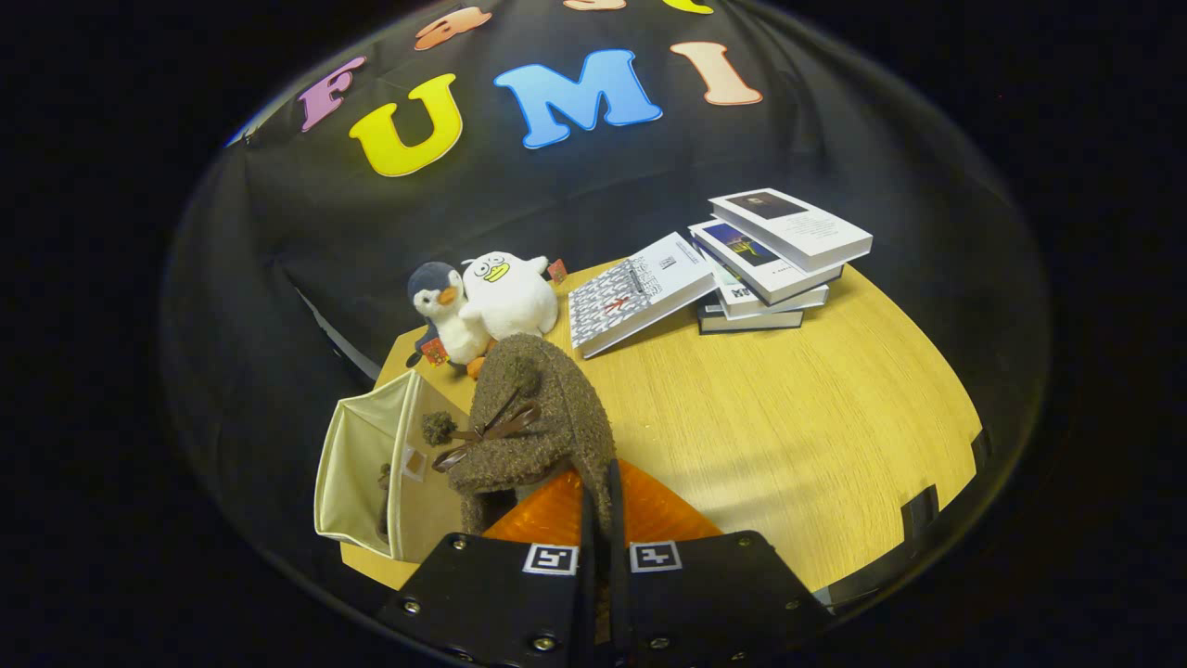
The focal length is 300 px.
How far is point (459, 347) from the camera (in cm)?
50.6
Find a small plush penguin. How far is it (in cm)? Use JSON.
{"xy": [434, 284], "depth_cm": 44.3}
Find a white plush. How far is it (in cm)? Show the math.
Position in the image: (513, 298)
Edges: (467, 295), (555, 295)
Size in pixels = 555 - 467 = 88 px
True size ≈ 15.7 cm
Depth = focal length * true size / size in pixels = 300 * 15.7 / 88 = 53.5 cm
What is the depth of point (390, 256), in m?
0.676
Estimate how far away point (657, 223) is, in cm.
75.1
